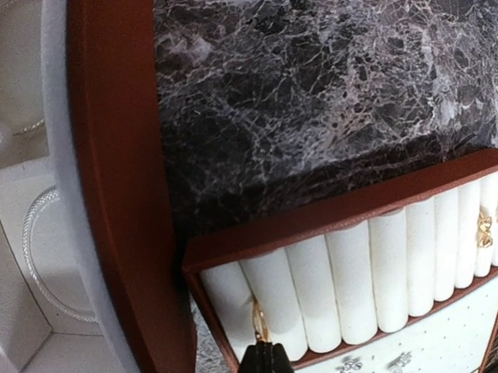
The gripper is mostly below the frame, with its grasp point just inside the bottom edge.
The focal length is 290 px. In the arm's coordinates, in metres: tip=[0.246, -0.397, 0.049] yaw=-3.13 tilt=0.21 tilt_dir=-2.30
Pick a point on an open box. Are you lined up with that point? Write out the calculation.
Open box: pixel (115, 167)
Going straight down, the gripper lands at: (261, 338)
Gap right in the picture ≈ -0.033 m
Gap up in the picture ≈ 0.069 m
Picture right, in the arm's axes = (cos(yaw), sin(yaw)) = (cos(-3.13), sin(-3.13)) = (-1.000, -0.012)
Picture up, in the arm's axes = (-sin(yaw), cos(yaw)) = (0.012, -1.000)
Move = gap right × picture right + gap up × picture up = -0.033 × (-1.000, -0.012) + 0.069 × (0.012, -1.000) = (0.034, -0.069) m
New position = tip + move = (0.246, -0.397) + (0.034, -0.069) = (0.280, -0.466) m
Distance to move = √(0.034² + (-0.069)²) = 0.077 m
Lined up (within 0.02 m)? 0.077 ≥ 0.02, so no
